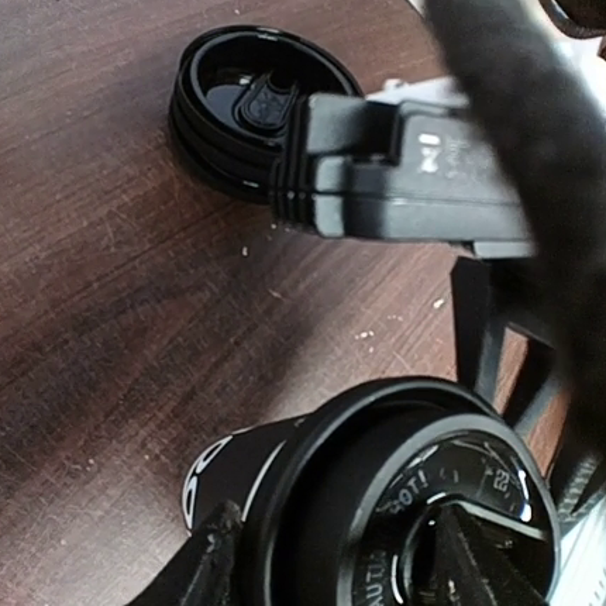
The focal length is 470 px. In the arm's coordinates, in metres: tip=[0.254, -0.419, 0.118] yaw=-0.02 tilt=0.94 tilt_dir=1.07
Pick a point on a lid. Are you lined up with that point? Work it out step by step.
Lid: at (243, 81)
Spot straight below the gripper: (340, 527)
Gap right in the picture ≈ -0.009 m
Gap up in the picture ≈ 0.188 m
Picture right, in the arm's axes = (cos(yaw), sin(yaw)) = (cos(-0.02), sin(-0.02)) = (1.000, -0.020)
Picture up, in the arm's axes = (-sin(yaw), cos(yaw)) = (0.020, 1.000)
Move = gap right · picture right + gap up · picture up = -0.009 · (1.000, -0.020) + 0.188 · (0.020, 1.000) = (-0.005, 0.188) m
New position = tip + move = (0.254, -0.419) + (-0.005, 0.188) = (0.249, -0.231) m
Distance to move = √((-0.005)² + 0.188²) = 0.188 m
Lined up (within 0.02 m)? 0.188 ≥ 0.02, so no
